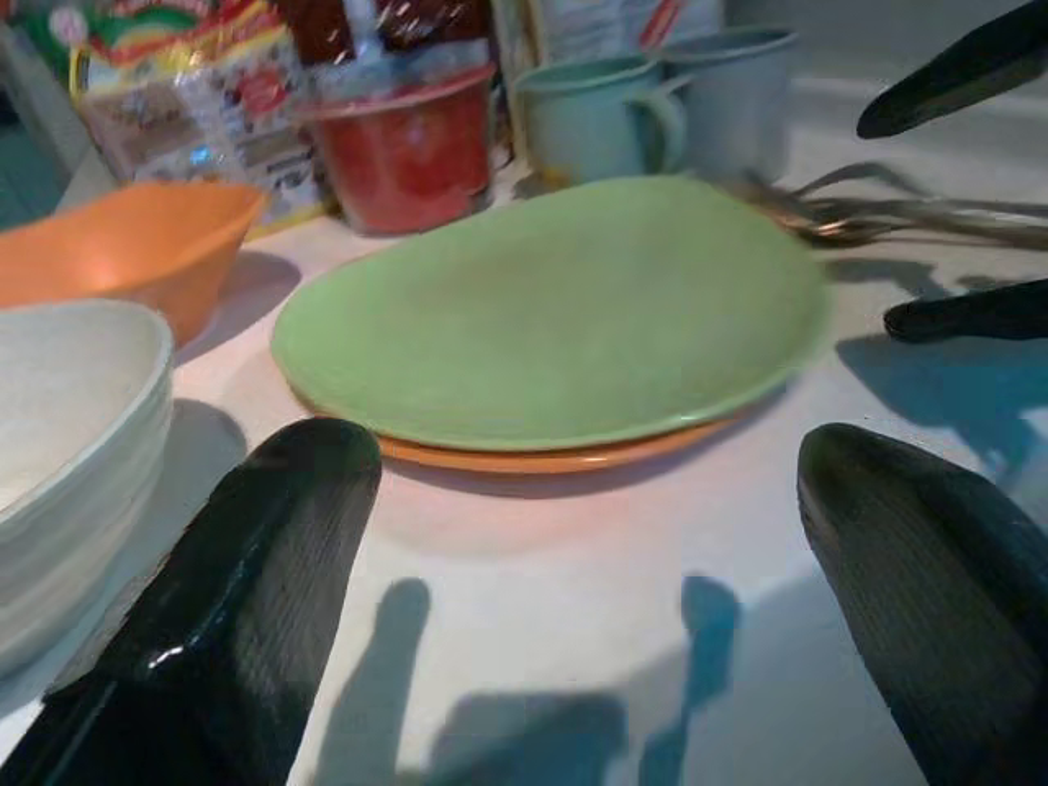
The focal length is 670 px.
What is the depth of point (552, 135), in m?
0.38
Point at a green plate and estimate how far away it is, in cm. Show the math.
Position in the image: (639, 307)
Edges: (296, 390), (812, 261)
Size in the image = √((812 − 296)² + (390 − 261)²) = 532 px
Actual size ≈ 20.3 cm
Depth = focal length × actual size / size in the image = 670 × 20.3 / 532 = 25.6 cm
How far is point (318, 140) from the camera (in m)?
0.41
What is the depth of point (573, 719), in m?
0.15
